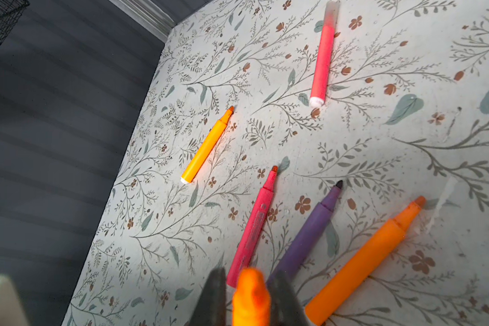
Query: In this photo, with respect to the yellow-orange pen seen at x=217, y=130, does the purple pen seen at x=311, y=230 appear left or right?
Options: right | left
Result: right
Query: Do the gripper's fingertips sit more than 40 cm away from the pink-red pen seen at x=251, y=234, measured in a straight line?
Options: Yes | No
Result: No
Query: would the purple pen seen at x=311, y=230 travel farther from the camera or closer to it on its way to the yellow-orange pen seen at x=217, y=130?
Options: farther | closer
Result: farther
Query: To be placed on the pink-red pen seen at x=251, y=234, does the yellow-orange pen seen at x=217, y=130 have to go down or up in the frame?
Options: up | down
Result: down
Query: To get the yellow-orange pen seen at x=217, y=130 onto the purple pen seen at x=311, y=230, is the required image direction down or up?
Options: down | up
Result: down
